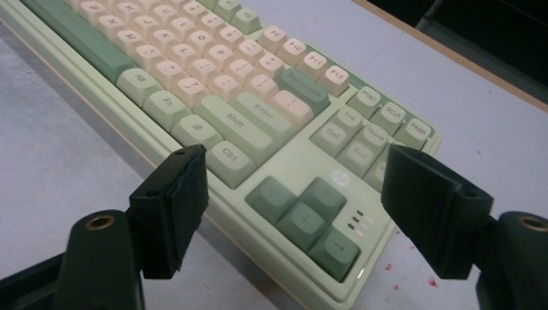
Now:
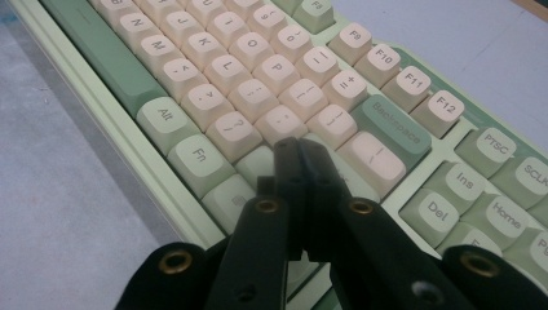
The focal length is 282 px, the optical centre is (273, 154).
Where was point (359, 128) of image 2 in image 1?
[280, 88]
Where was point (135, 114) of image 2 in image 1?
[115, 79]
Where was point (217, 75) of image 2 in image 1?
[176, 56]
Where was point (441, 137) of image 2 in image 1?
[337, 96]
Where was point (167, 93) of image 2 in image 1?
[139, 67]
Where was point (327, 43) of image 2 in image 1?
[256, 40]
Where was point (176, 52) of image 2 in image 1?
[144, 41]
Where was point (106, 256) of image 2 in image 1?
[96, 181]
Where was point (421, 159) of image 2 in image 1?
[325, 108]
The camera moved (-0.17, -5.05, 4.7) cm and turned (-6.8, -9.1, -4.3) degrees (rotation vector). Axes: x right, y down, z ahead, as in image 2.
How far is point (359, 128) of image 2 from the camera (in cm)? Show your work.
Same point in image 1: (280, 88)
Lens distortion: small
With the camera's turn undone = (280, 88) rotated by (6.8, 9.1, 4.3) degrees = (333, 52)
Shift in y = 52 − 128 = -76 px
Pixels from centre = 52 − 154 = -102 px
Depth = (focal length × move down − pixels from centre × move ahead) / shift = (282 × (-5.05) − (-102) × 4.7) / (-76) = (-1424.1 − (-479.4)) / (-76) = -944.7 / (-76) = 12.4 cm
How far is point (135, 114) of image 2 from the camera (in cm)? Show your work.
Same point in image 1: (115, 79)
Lens distortion: small
With the camera's turn undone = (115, 79) rotated by (6.8, 9.1, 4.3) degrees = (171, 39)
Shift in y = 39 − 114 = -75 px
Pixels from centre = 39 − 154 = -115 px
Depth = (focal length × move down − pixels from centre × move ahead) / shift = (282 × (-5.05) − (-115) × 4.7) / (-75) = (-1424.1 − (-540.5)) / (-75) = -883.6 / (-75) = 11.8 cm
